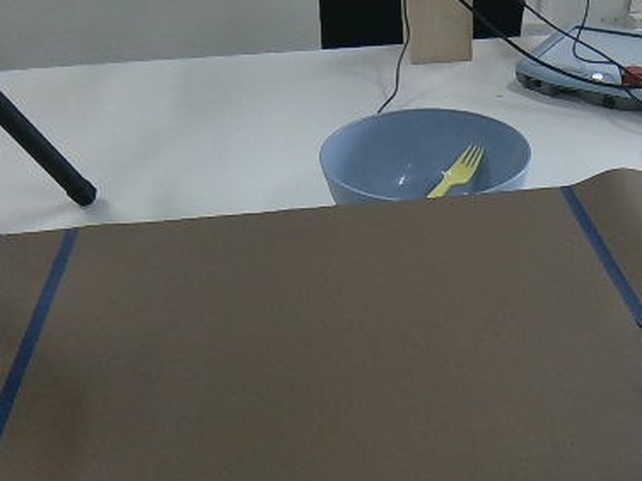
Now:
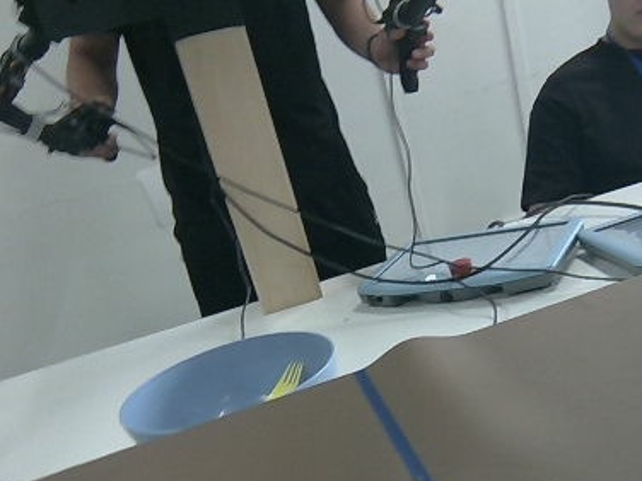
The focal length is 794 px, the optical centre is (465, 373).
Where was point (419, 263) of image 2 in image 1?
[584, 55]
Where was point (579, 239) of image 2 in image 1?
out of view
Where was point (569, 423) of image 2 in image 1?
out of view
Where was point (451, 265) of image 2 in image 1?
[623, 70]
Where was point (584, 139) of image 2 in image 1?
out of view
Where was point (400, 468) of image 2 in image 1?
[622, 308]
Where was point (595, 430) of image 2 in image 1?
out of view
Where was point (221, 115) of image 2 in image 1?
out of view
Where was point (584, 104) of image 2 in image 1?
out of view
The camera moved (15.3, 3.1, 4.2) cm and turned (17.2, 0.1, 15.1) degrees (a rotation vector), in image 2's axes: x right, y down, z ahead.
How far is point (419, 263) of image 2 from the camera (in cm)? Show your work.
Match in image 1: (584, 55)
Lens distortion: small
Without the rotation = (584, 55) rotated by (-17.2, -0.1, -15.1) degrees = (523, 288)
Parallax in x = 523 - 419 = 104 px
Pixels from centre = 523 - 465 = 58 px
Depth = (focal length * move right - pixels from centre * move ahead) / parallax = (794 * 15.3 - 58 * 4.2) / 104 = (12148.2 - 243.6) / 104 = 11904.6 / 104 = 114.5 cm
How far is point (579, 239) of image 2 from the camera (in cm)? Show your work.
Match in image 1: out of view, so can't triangulate
Depth ~ 111.5 cm
